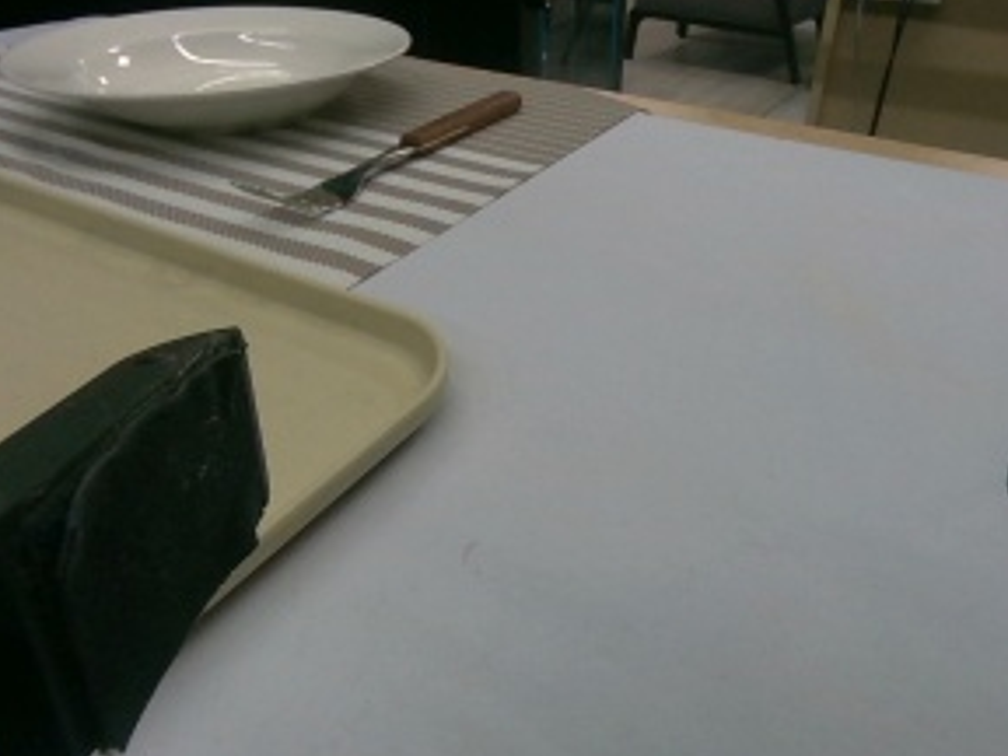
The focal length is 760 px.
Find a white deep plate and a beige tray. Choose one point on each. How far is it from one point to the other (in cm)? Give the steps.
White deep plate: at (225, 68), depth ≈ 48.5 cm
Beige tray: at (15, 285), depth ≈ 26.9 cm
Offset across the image ≈ 16.5 cm
Depth offset = 48.5 − 26.9 = 21.6 cm
Distance = √(offset across the image² + depth offset²) = √(16.5² + 21.6²) = 27.2 cm
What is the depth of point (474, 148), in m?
0.405
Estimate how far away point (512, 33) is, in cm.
158.7
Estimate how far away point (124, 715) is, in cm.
6.2
